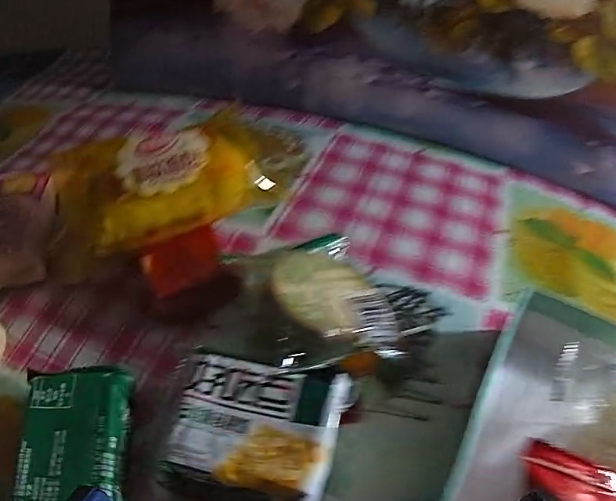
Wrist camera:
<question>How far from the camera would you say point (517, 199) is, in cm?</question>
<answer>Roughly 30.4 centimetres.</answer>
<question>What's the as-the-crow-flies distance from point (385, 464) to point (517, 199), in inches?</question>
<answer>Roughly 8.2 inches.</answer>
